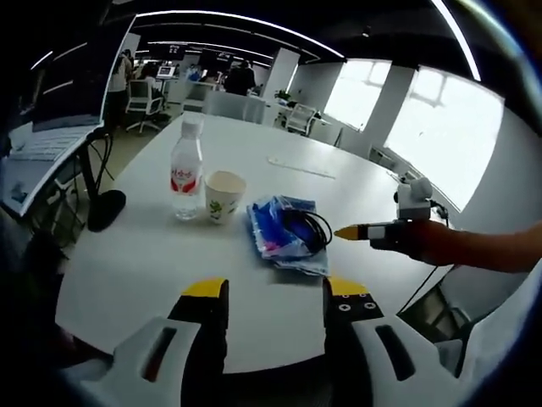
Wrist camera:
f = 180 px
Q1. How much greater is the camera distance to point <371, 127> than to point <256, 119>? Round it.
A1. ~67 inches

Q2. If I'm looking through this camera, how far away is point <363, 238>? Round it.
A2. ~11 inches

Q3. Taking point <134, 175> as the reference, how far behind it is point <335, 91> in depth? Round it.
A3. ~141 inches

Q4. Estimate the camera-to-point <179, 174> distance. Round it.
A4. ~9 inches

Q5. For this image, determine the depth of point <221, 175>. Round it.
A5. ~12 inches

